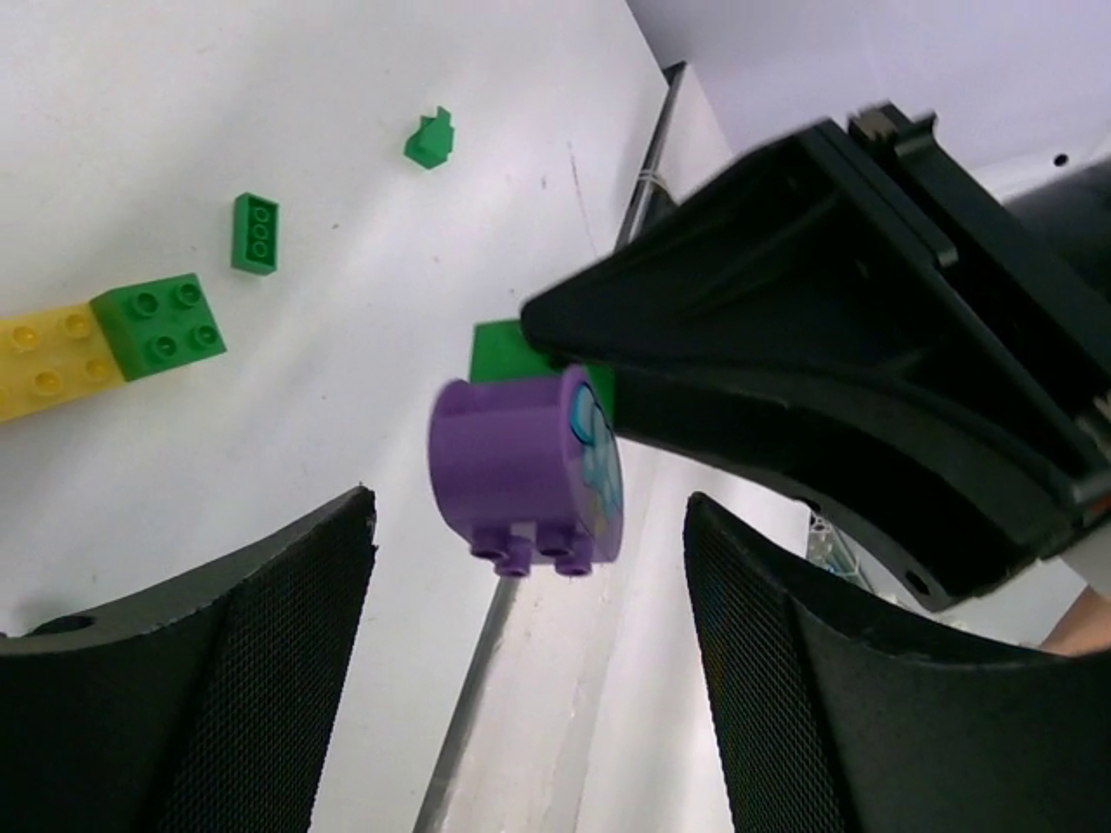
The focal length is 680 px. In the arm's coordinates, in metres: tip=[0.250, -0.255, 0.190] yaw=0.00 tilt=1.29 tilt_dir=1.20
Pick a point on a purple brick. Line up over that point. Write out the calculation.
Purple brick: pixel (521, 469)
Going straight down, the gripper lands at: (526, 501)
Offset right in the image ≈ -0.006 m
Offset up in the image ≈ 0.007 m
Image right, in the arm's axes = (cos(yaw), sin(yaw)) = (cos(0.00), sin(0.00)) = (1.000, 0.000)
Image up, in the arm's axes = (-sin(yaw), cos(yaw)) = (0.000, 1.000)
Move = offset right · image right + offset up · image up = -0.006 · (1.000, 0.000) + 0.007 · (0.000, 1.000) = (-0.006, 0.007) m
Goal = tip + move = (0.250, -0.255) + (-0.006, 0.007) = (0.244, -0.248) m
Length of the move = √((-0.006)² + 0.007²) = 0.009 m
Lined up before the move (within 0.02 m)? 0.009 < 0.02, so yes
